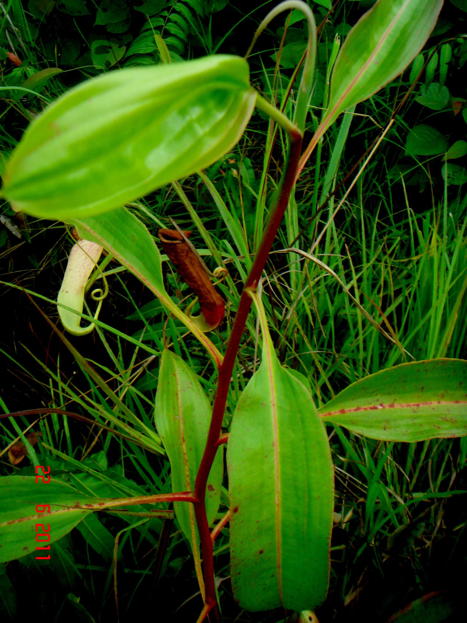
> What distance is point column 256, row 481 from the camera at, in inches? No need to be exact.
approximately 8 in
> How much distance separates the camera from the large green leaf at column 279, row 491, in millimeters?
approximately 218 mm
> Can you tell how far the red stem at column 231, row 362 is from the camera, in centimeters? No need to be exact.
approximately 23 cm
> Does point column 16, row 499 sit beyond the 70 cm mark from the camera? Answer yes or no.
no
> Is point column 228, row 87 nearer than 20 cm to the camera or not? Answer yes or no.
yes
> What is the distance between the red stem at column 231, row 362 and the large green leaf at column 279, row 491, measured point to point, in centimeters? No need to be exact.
approximately 7 cm
